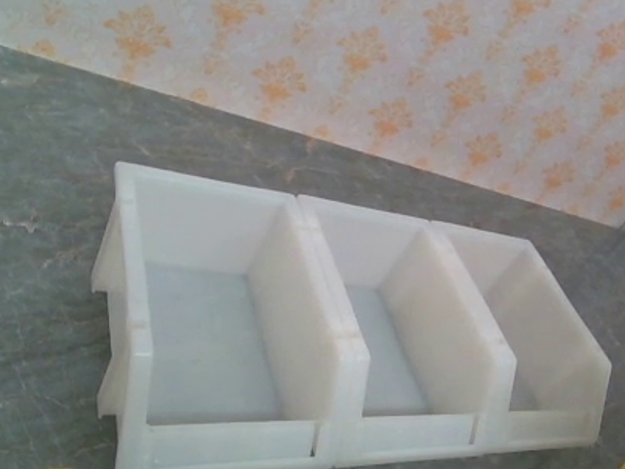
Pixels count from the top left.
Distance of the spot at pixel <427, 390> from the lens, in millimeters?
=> 454 millimeters.
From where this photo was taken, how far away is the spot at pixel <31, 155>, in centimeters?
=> 47.4 centimeters.
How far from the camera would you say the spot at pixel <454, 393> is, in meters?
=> 0.425 meters.
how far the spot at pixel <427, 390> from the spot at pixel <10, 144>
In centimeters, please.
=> 35.7 centimeters.
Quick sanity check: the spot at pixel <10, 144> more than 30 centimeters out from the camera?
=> Yep.
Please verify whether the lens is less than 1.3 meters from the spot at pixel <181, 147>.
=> Yep.
